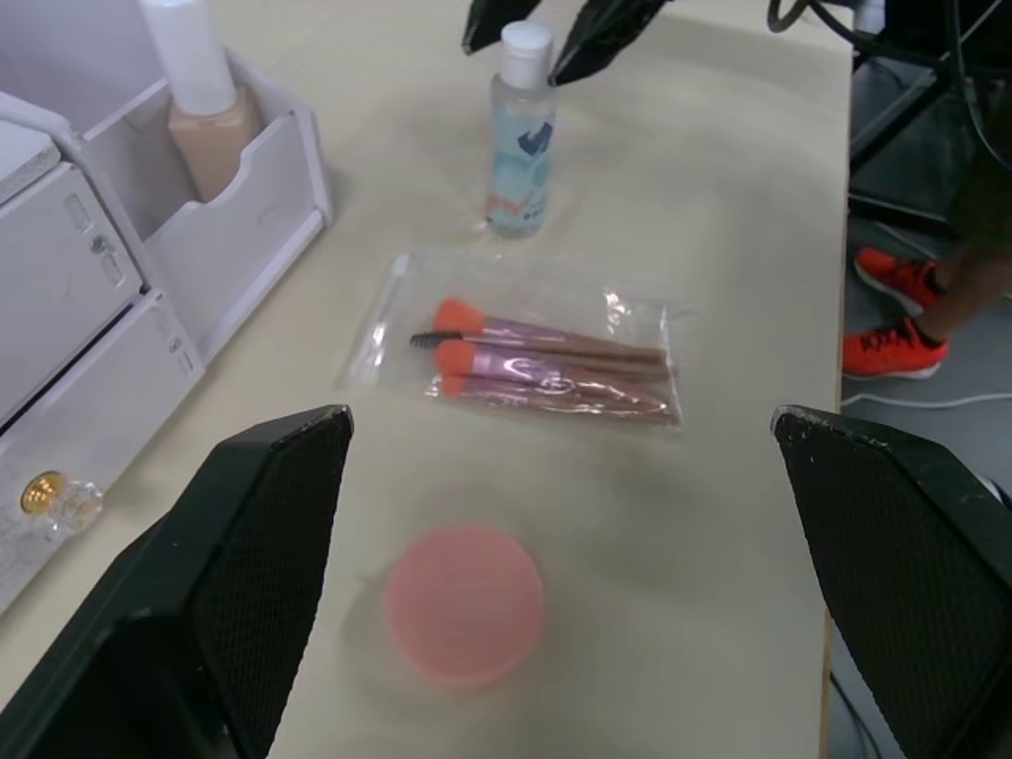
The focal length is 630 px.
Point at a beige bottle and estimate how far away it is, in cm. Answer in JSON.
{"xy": [212, 114], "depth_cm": 26.4}
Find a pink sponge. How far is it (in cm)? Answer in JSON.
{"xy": [465, 601], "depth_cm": 20.8}
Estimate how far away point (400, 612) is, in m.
0.20
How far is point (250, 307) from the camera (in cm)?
28.9
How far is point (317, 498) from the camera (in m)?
0.08
